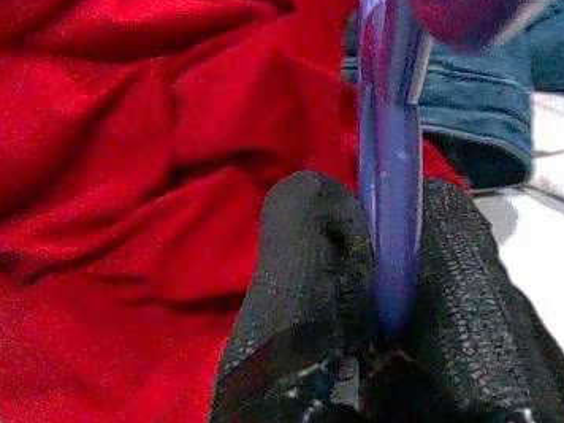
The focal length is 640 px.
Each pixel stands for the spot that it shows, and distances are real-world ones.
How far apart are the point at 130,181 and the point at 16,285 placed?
5.7cm

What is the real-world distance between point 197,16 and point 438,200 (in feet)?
0.585

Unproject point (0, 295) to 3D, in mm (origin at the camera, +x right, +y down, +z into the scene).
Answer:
(-102, 30, 249)

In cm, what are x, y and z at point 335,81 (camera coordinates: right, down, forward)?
(1.6, -3.9, 19.4)

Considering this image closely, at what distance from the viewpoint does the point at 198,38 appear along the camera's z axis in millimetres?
239

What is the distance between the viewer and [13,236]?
0.776 ft

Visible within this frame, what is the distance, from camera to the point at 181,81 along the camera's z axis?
0.237 metres

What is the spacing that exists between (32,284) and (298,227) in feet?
0.640

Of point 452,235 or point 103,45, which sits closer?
point 452,235

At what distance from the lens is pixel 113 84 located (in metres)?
0.240

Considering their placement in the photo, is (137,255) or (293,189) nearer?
(293,189)

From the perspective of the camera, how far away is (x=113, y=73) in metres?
0.243

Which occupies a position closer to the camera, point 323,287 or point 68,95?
point 323,287

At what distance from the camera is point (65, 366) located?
0.746 ft

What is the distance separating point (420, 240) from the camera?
7.6 cm

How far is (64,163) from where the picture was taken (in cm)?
24.1

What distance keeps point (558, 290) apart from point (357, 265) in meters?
0.220
